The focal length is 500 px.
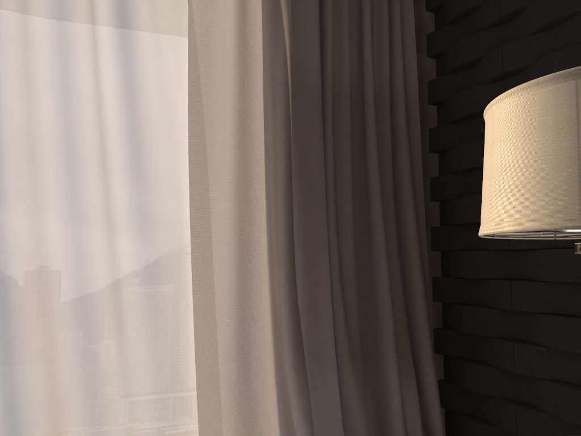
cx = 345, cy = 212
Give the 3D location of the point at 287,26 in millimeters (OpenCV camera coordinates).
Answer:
(-195, -634, 1700)

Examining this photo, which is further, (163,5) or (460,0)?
(460,0)

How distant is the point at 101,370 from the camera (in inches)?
52.5

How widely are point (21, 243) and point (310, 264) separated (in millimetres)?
832

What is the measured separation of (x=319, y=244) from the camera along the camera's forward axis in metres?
1.71

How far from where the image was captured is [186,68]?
1.57m

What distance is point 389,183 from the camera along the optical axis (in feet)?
6.47

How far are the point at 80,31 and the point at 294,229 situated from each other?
841 millimetres

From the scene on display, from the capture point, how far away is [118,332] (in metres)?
1.38

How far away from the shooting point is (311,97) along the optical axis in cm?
177

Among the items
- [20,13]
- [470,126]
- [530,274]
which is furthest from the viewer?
[470,126]

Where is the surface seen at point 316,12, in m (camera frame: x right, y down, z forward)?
(-0.10, -0.73, 1.81)

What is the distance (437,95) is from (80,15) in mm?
1269

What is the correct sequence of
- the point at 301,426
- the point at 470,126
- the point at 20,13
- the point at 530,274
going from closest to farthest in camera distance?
1. the point at 20,13
2. the point at 301,426
3. the point at 530,274
4. the point at 470,126

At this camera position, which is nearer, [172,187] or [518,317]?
[172,187]

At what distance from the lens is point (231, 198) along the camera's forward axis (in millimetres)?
1597

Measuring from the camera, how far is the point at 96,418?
1.33 meters

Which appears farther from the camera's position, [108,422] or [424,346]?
[424,346]

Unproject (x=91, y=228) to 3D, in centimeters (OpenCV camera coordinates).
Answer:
(-68, 4, 134)

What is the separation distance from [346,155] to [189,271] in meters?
0.71

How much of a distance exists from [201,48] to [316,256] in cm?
76

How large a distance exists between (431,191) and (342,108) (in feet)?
1.59

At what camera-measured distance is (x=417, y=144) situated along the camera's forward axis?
210cm
